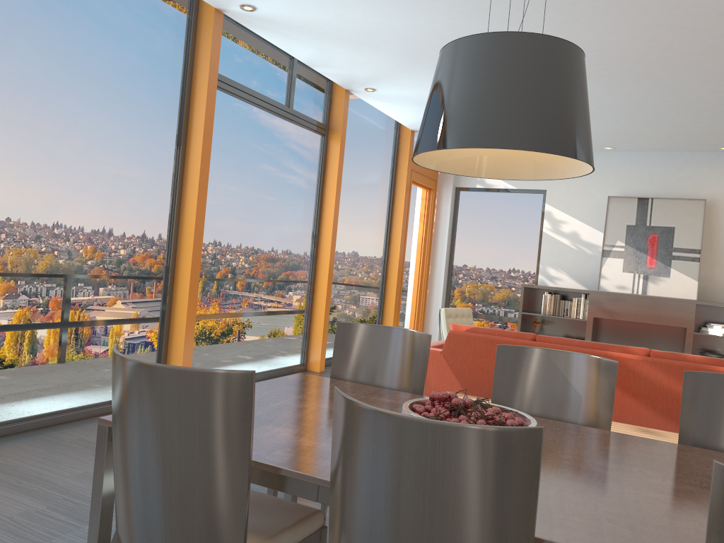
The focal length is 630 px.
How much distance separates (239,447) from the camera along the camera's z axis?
1.55 metres

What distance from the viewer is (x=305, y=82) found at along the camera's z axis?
654cm

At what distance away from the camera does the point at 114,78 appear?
4.37 meters

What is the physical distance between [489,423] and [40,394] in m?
3.29

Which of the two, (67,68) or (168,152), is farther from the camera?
(168,152)

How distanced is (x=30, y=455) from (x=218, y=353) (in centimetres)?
221

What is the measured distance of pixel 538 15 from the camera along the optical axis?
4.53m

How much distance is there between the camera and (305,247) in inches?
269

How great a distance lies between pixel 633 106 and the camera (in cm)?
657

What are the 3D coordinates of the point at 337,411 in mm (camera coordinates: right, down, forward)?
(-54, 324, 1399)

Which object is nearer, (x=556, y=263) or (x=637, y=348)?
(x=637, y=348)

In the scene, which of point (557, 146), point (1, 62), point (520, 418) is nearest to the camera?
point (557, 146)

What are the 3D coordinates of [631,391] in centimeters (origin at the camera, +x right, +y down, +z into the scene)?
(182, 85, 424)

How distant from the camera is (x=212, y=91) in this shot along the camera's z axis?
500 centimetres

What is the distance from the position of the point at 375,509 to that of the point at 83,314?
3599mm

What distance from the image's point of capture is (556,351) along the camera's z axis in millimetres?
2640

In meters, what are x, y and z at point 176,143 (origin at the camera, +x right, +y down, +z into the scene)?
(-1.47, -0.96, 4.95)

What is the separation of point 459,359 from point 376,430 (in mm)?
3598

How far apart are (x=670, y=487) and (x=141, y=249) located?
3978 mm

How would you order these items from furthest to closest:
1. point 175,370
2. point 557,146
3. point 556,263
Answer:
1. point 556,263
2. point 557,146
3. point 175,370

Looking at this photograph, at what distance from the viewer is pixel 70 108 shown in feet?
13.4

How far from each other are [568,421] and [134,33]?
389 cm

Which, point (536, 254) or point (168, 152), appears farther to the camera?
point (536, 254)
